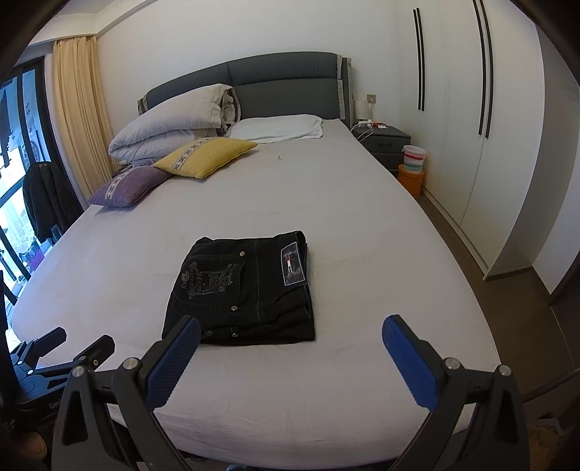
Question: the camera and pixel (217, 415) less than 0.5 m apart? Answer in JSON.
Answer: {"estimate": true}

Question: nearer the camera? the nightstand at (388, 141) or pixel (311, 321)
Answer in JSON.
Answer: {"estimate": "pixel (311, 321)"}

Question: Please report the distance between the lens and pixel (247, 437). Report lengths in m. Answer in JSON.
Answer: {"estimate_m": 0.219}

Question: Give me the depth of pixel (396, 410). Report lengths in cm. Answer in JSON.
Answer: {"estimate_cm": 22.2}

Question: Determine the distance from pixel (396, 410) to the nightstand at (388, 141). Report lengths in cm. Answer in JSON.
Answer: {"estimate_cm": 199.9}

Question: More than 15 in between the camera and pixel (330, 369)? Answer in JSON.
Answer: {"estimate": false}

